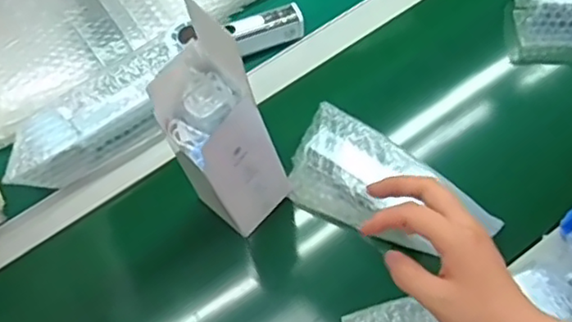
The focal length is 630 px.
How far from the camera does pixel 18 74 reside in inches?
27.79

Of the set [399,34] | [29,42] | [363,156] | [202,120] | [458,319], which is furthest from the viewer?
[399,34]

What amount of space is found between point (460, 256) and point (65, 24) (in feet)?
1.831

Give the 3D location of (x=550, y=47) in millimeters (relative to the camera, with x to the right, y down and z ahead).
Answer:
(302, -129, 707)

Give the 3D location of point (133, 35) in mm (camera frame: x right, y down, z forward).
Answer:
(-175, -144, 736)

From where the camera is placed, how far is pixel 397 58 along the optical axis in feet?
3.927

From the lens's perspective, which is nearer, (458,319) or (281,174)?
(458,319)

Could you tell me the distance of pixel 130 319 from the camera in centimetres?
96.8

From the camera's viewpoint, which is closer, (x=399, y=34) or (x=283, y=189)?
(x=283, y=189)

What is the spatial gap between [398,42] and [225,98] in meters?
0.738

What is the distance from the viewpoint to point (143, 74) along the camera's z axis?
26.34 inches

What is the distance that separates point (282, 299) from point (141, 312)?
32.1 cm

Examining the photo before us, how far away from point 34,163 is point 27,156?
0.40 inches

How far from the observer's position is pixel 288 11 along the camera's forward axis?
718 millimetres

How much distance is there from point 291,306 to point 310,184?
0.219 meters

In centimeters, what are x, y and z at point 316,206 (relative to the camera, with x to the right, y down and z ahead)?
(3.2, 4.7, 64.7)

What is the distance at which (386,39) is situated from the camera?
3.901 ft

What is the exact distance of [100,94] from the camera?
0.666 meters

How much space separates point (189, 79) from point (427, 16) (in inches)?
29.53

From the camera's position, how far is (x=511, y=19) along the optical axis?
743 mm

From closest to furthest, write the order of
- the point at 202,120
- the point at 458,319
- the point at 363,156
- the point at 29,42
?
the point at 458,319
the point at 202,120
the point at 363,156
the point at 29,42

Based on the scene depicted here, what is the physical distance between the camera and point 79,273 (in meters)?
0.851

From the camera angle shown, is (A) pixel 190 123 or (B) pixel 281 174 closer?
(A) pixel 190 123
